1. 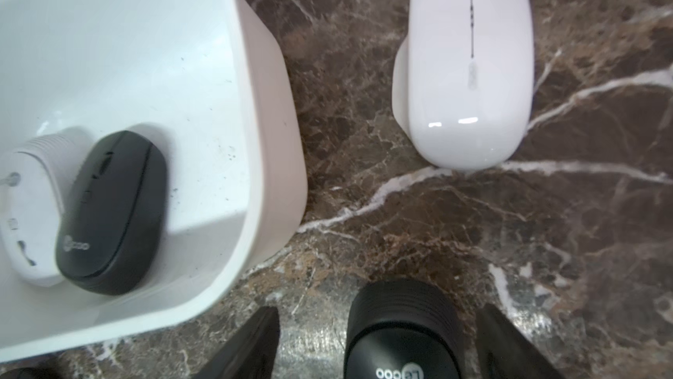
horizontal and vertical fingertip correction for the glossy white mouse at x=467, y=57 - 1.6 in to the right, 3.1 in up
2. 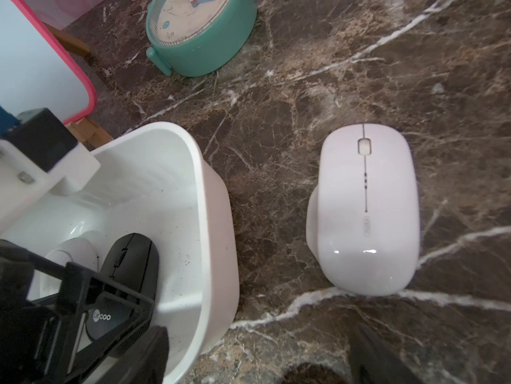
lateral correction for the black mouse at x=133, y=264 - Left
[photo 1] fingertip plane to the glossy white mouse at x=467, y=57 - 2.5 in
